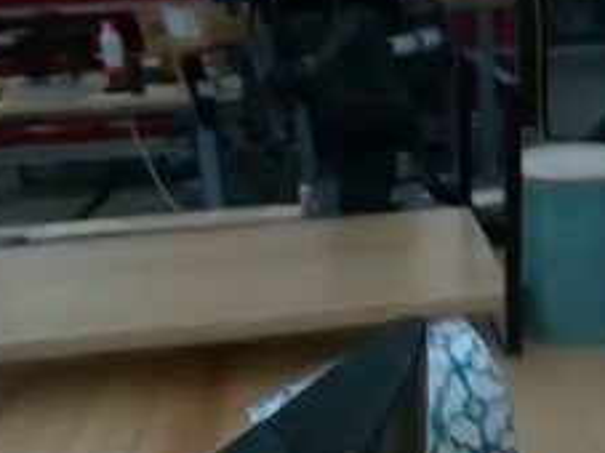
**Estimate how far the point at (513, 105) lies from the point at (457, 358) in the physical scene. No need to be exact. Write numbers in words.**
One hundred eighty-five millimetres

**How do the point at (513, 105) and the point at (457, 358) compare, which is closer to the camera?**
The point at (457, 358)

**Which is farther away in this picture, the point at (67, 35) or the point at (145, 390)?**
The point at (67, 35)

